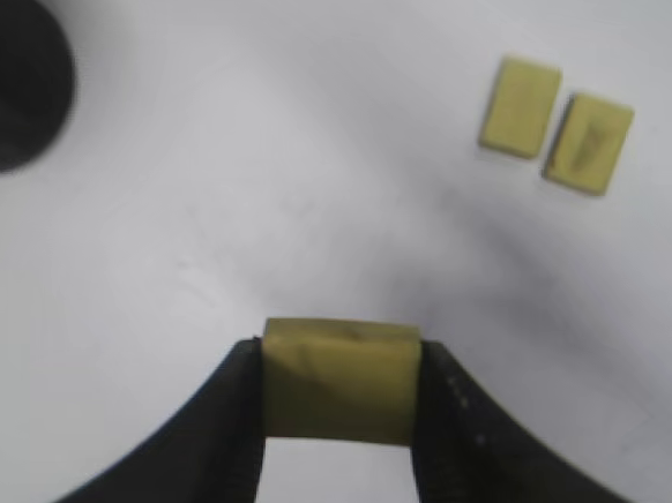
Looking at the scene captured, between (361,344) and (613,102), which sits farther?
(613,102)

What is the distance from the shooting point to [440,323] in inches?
9.09

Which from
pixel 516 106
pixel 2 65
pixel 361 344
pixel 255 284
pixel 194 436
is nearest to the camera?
pixel 194 436

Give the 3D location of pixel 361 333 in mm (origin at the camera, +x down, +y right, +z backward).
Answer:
(16, 5, -112)

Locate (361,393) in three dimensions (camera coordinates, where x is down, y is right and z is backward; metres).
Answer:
(0.027, 0.005, -0.110)

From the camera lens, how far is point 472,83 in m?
0.23

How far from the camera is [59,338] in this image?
0.25 metres

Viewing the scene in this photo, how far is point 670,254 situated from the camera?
0.22 m

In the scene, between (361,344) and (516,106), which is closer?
(361,344)

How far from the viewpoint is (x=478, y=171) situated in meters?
0.23

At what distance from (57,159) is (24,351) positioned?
8.5cm

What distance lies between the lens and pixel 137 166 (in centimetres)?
24.4

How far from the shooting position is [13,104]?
194 mm

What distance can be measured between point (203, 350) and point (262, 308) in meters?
0.03

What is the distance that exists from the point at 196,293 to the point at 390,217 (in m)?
0.09

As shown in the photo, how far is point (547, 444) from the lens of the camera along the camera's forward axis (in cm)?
22.7

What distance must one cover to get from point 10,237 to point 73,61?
0.269 feet

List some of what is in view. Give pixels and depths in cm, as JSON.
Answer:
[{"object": "yellow eraser", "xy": [342, 377], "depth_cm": 10.9}]
